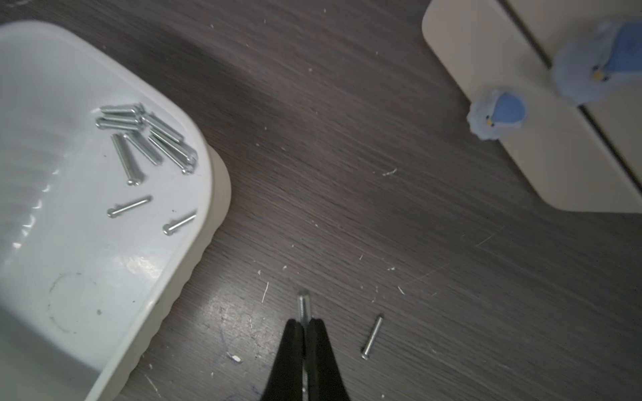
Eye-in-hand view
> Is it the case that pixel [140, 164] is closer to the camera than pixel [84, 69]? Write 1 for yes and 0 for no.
0
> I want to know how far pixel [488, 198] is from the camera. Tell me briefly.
Estimated at 182 millimeters.
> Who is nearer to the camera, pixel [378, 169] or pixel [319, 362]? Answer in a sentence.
It's pixel [319, 362].
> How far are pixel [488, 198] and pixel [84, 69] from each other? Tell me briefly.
Straight line: 305 millimeters.
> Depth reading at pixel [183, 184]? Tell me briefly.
Maybe 182 millimeters.
